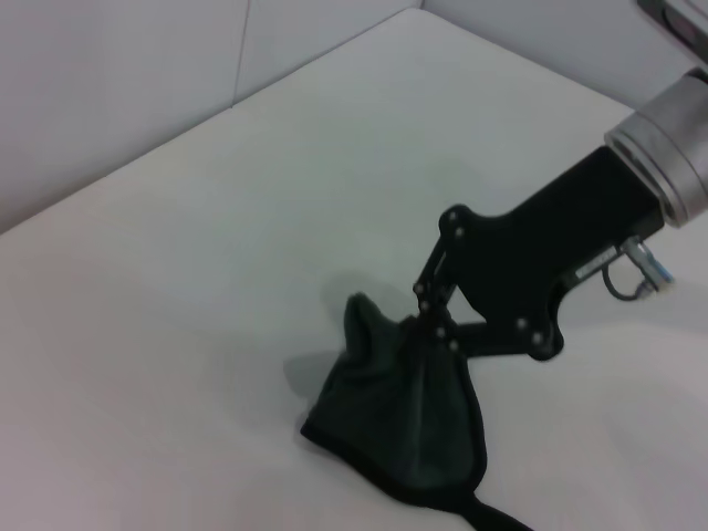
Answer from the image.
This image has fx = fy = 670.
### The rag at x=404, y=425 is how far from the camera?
Depth: 37.4 cm.

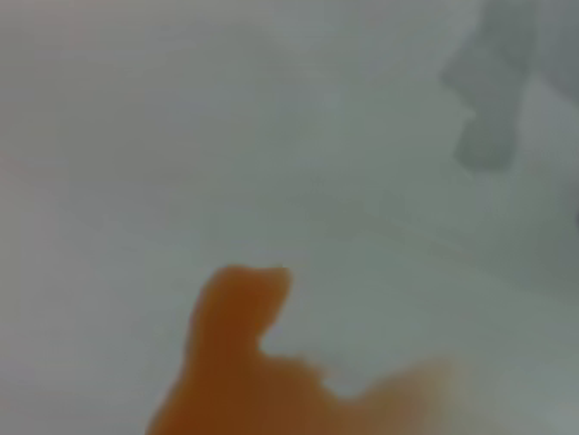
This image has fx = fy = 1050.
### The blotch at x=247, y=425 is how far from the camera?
Depth: 25.0 cm.

